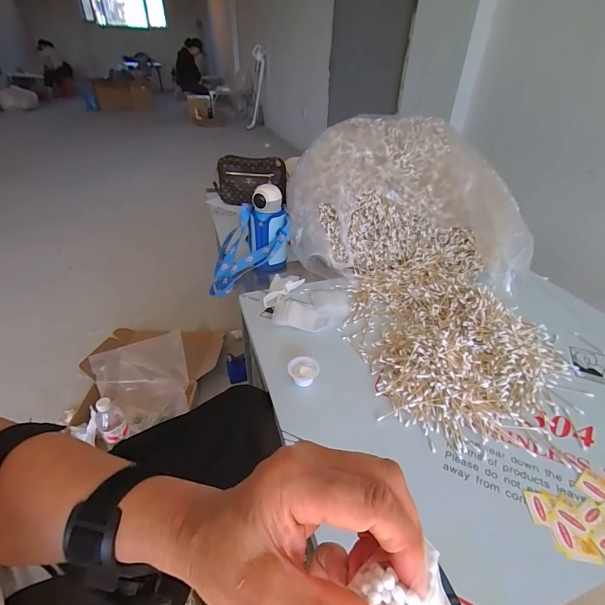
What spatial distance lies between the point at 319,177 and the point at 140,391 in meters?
0.829

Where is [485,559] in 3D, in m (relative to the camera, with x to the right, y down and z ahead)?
(0.212, 0.297, 0.387)

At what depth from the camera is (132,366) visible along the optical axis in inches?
41.79

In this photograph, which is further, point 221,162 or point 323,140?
point 221,162

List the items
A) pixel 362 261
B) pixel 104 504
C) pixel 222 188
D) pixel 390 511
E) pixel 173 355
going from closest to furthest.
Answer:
pixel 390 511 < pixel 104 504 < pixel 362 261 < pixel 173 355 < pixel 222 188

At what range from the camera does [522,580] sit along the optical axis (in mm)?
371

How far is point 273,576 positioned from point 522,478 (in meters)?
0.463

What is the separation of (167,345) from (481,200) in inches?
40.28

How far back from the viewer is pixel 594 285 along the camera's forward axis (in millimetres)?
1501

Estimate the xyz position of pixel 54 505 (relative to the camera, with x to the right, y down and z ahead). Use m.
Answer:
(-0.152, 0.124, 0.204)

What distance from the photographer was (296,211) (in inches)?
33.71

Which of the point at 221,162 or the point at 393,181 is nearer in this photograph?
the point at 393,181

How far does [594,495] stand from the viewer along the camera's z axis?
1.445 ft

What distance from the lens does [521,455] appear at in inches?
19.05

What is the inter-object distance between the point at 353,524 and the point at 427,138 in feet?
2.908

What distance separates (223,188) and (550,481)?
3.997ft

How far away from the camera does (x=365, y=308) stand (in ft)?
2.443

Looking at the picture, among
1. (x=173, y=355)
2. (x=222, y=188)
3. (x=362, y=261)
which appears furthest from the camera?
(x=222, y=188)

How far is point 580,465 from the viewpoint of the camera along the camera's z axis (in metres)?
0.474

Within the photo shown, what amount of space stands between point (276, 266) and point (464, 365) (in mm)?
510

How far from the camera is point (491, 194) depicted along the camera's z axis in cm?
82.4

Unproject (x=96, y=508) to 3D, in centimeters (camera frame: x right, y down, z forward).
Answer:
(-12.1, 12.1, 19.6)
